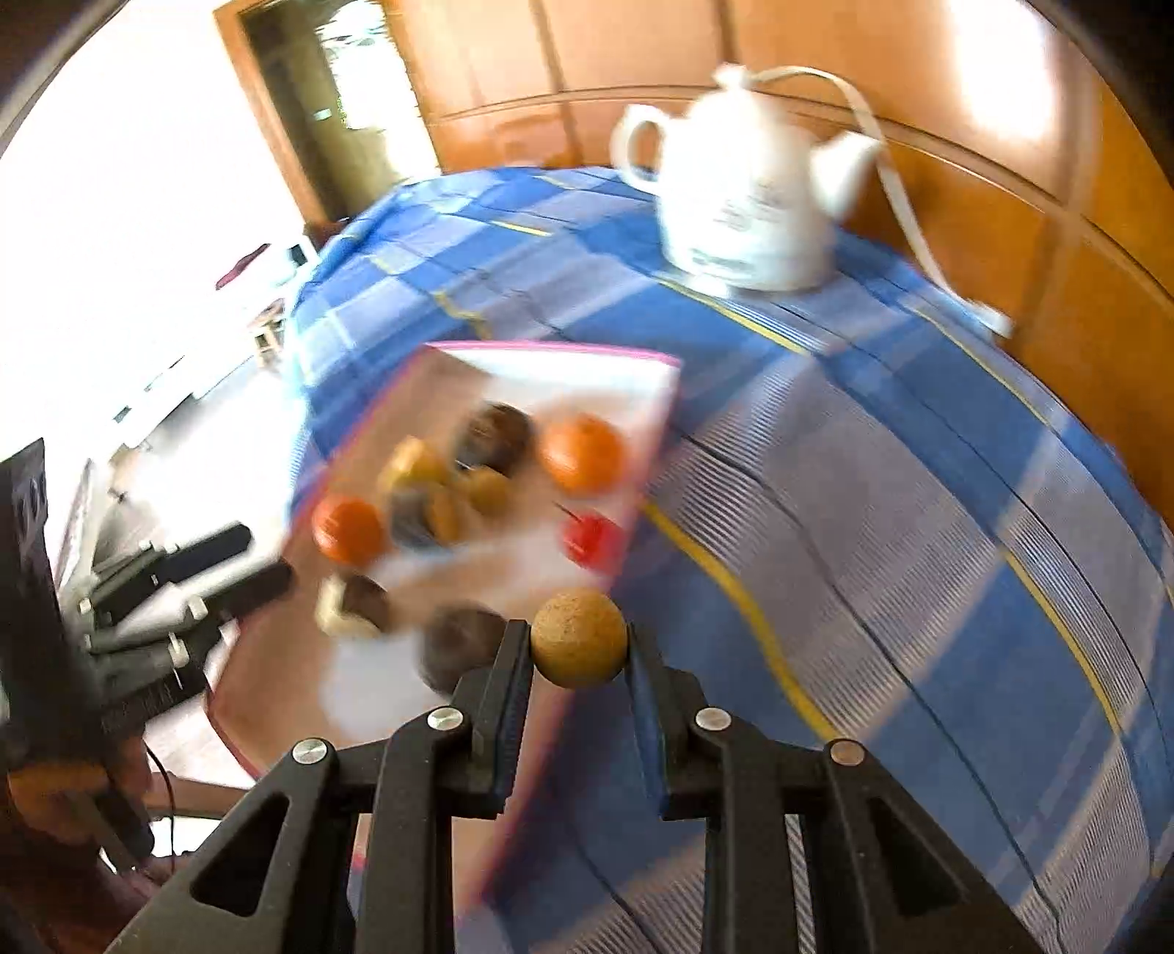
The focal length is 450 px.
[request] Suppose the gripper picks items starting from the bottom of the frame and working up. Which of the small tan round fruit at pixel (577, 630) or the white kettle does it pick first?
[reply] the small tan round fruit
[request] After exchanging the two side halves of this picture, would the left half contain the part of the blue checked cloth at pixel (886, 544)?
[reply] yes
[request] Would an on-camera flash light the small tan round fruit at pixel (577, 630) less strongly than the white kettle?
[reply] no
